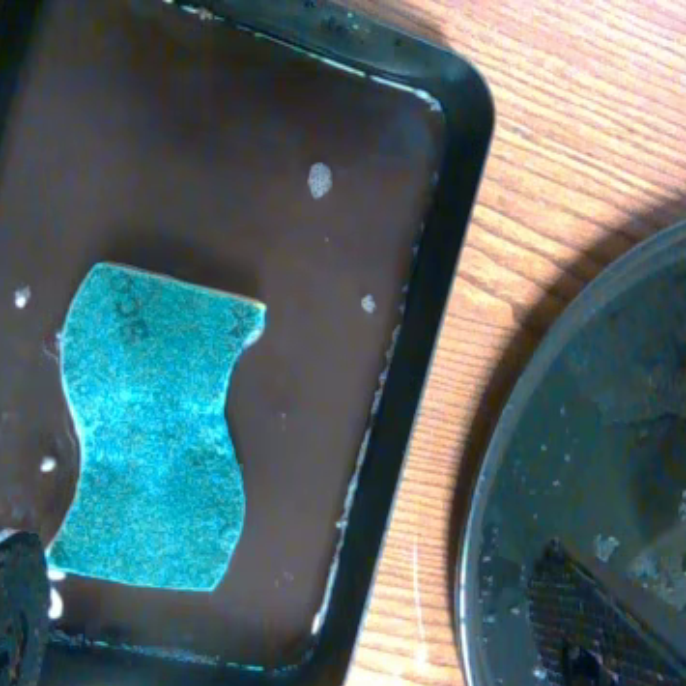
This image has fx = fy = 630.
Prompt: Does the teal sponge at column 153, row 426 sit on the left-hand side of the gripper in this picture?
Response: Yes

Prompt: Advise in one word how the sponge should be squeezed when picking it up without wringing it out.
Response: Gently

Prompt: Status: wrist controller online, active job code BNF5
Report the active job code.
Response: BNF5

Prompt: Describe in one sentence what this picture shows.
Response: A teal sponge with wavy sides lies in a dark rectangular tray on a wood-grain surface, next to a dark round pan or dish.

Prompt: Approach-axis distance from fingertips to the small rectangular black tray at column 250, row 116, please. Answer in cm. No need to be exact. Leave out the unit.
Response: 21

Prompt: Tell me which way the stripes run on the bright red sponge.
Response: The sponge is teal and has no stripes.

Prompt: Given the wrist camera frame, should the end effector be moved up or down to point directly at the small rectangular black tray at column 250, row 116?
Response: up

